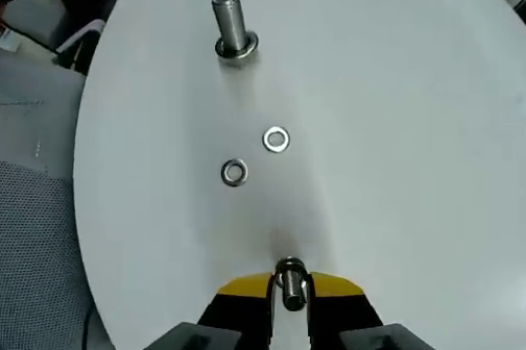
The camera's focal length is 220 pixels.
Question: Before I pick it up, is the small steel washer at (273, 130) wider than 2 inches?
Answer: no

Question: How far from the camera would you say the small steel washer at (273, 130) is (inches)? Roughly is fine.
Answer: ~6 inches

